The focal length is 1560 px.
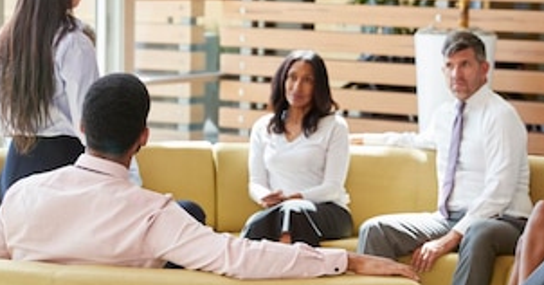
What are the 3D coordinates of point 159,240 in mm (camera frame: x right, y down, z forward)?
(-299, 261, 4132)

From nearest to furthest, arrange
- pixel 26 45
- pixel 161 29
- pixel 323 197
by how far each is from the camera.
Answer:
pixel 26 45 < pixel 323 197 < pixel 161 29

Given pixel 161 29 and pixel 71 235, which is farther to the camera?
pixel 161 29

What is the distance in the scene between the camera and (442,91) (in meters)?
8.91

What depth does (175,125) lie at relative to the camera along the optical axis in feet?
34.1

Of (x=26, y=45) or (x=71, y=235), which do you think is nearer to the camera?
(x=71, y=235)

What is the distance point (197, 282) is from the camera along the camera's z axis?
156 inches

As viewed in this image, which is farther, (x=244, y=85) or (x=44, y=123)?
(x=244, y=85)

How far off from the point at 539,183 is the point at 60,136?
2.27 meters

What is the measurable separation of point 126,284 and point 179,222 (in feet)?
0.86

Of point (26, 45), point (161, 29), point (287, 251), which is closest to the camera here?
point (287, 251)

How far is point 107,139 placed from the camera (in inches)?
165

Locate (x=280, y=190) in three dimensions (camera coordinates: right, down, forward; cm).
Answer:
(4, 21, 695)

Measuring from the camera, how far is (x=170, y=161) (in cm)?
718

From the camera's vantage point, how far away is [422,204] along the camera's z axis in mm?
6940

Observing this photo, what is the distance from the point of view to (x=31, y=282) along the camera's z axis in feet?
13.1

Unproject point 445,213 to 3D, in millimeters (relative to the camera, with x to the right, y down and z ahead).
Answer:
(748, 306, 6697)

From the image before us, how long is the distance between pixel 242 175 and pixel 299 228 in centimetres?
64

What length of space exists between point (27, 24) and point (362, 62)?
16.3 feet

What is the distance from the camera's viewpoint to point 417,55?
912cm

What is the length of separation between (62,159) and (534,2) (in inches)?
189

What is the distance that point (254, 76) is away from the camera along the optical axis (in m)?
10.8

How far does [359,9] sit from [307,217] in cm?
379
